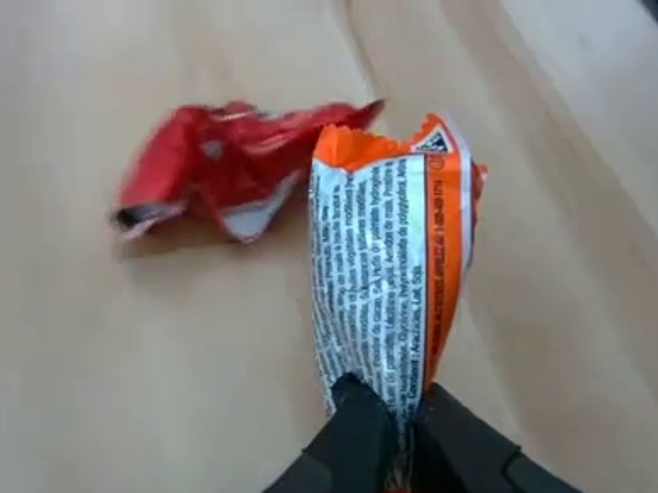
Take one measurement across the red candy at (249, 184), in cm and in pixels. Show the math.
Real size: about 3.6 cm
Endpoints: (248, 103), (250, 241)
Size in pixels = sqrt((250 - 248)^2 + (241 - 103)^2) = 138 px
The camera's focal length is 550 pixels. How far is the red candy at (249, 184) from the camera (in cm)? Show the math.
Depth = focal length * real size / size in pixels = 550 * 3.6 / 138 = 14.3 cm
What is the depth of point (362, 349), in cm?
9.9
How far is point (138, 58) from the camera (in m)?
0.174
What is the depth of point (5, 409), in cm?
12.4
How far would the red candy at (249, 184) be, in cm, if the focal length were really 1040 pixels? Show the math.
Depth = focal length * real size / size in pixels = 1040 * 3.6 / 138 = 27.1 cm
